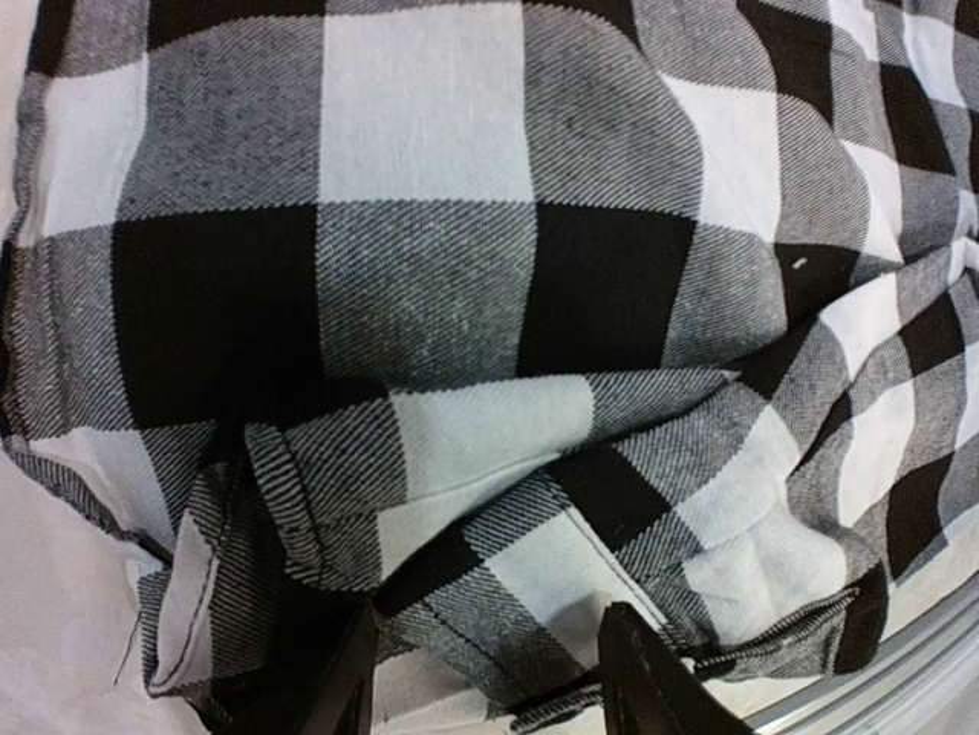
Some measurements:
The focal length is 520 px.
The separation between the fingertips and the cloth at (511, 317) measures 6.1 cm.
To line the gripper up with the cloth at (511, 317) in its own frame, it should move 0.4 cm right and 5.3 cm up.
